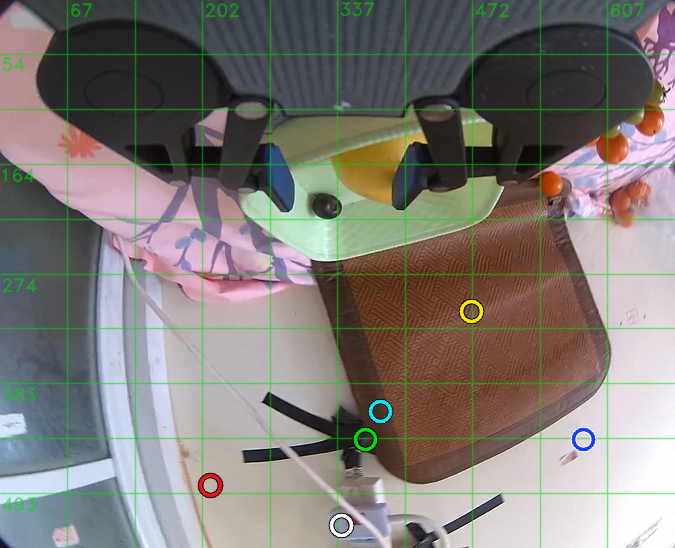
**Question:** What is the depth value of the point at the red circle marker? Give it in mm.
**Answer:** 347 mm

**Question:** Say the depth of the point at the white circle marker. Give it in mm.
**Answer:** 274 mm

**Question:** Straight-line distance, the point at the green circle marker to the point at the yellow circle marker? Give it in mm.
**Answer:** 207 mm

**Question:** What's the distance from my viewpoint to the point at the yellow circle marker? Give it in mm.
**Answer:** 369 mm

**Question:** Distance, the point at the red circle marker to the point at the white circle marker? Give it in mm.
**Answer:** 202 mm

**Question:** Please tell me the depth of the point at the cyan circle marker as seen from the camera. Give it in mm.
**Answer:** 346 mm

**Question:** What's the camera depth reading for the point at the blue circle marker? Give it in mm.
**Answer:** 324 mm

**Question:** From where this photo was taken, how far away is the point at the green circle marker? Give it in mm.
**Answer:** 349 mm

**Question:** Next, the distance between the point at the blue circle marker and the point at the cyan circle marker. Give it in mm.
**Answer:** 332 mm

